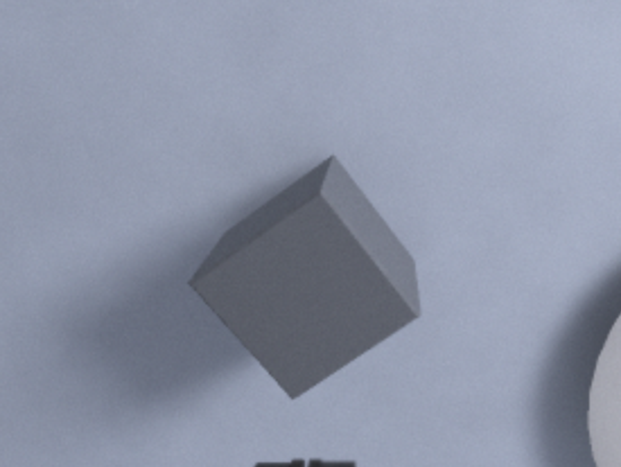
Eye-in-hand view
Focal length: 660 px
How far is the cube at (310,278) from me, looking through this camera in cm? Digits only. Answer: 20.3
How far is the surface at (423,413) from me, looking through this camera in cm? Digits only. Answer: 27.1
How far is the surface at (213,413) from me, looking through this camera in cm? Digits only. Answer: 28.0
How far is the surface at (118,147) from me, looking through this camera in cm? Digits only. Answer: 24.9
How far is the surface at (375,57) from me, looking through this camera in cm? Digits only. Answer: 22.9
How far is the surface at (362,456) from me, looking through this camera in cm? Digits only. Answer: 28.0
